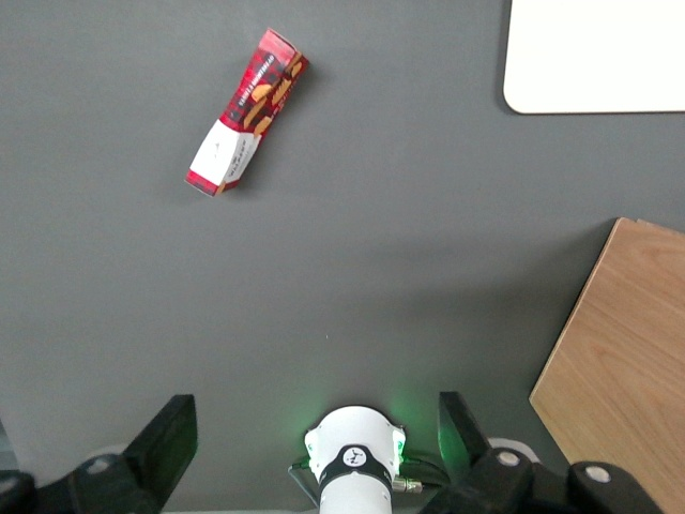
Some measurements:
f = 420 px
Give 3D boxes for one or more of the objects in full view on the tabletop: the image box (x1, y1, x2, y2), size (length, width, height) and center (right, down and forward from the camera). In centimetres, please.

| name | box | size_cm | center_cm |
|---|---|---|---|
| red snack box | [186, 29, 308, 196] | [21.4, 5.6, 10.0] | [-12.5, -18.3, 55.7] |

